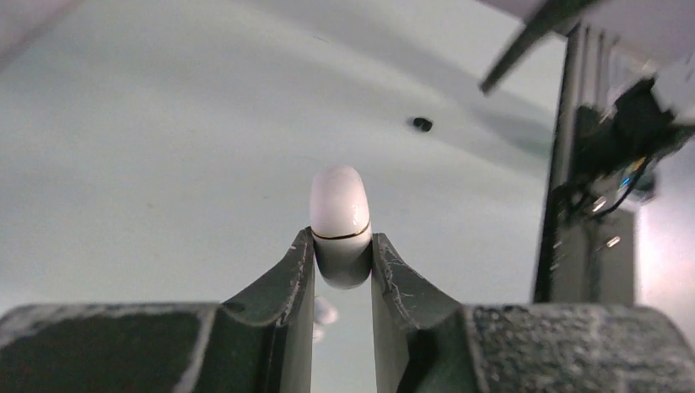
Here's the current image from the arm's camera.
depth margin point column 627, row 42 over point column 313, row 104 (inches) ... 7.3
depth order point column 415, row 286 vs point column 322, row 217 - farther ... point column 322, row 217
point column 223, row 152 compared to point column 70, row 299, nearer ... point column 70, row 299
